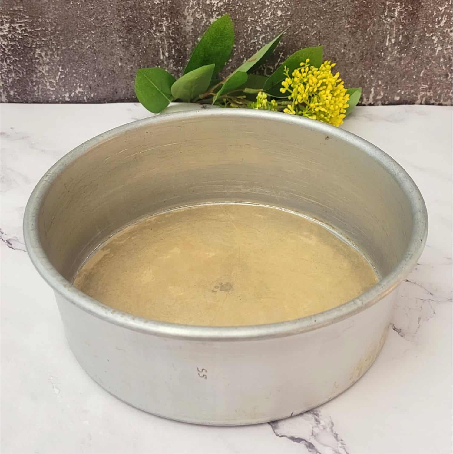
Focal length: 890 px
dist the yellow flower cluster at [316, 93] to the leafy sprig at [230, 85] (mm)? Roughly is fine. Digits only. 68
Estimate depth: the yellow flower cluster at [316, 93]. Measure in mm. Roughly is fine. Digits only. 688
If I'm looking through this camera, how far away is the leafy sprig (mm)? Roughly is fine. Digits only. 701
If I'm looking through this camera, how far away is the green leaf at [247, 67] (mm)? Roughly is fine. Digits only. 707
depth of the cake pan rim
Measure in mm. Roughly is fine. Digits only. 468
